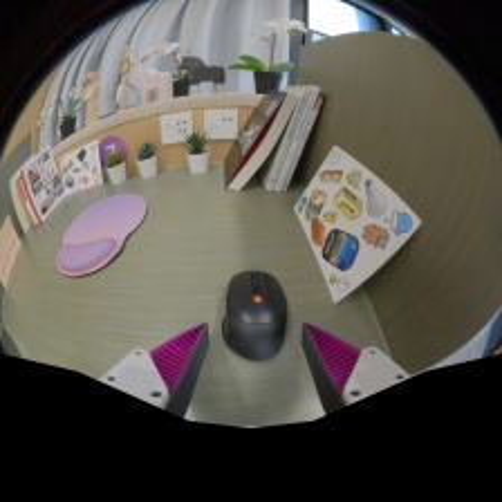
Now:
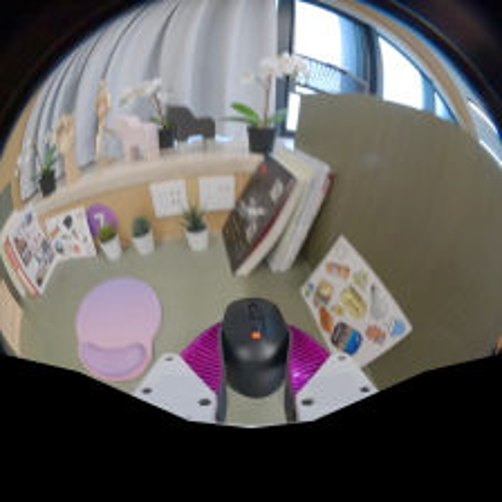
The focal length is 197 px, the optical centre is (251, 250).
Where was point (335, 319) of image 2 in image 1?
[327, 227]
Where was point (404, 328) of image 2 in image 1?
[411, 222]
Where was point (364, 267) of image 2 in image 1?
[357, 166]
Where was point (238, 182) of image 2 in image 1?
[241, 115]
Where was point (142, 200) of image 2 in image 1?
[151, 130]
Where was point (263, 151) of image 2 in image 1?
[267, 90]
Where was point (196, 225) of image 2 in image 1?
[197, 148]
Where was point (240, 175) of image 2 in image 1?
[244, 109]
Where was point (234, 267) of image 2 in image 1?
[227, 183]
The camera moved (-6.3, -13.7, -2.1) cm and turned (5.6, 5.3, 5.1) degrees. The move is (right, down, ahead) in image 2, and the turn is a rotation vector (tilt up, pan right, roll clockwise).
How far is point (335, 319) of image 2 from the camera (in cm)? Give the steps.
Match in image 1: (327, 227)
Lens distortion: too large to triangulate
Depth ≈ 30.9 cm
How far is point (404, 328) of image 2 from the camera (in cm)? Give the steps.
Match in image 1: (411, 222)
Lens distortion: too large to triangulate
Depth ≈ 19.0 cm
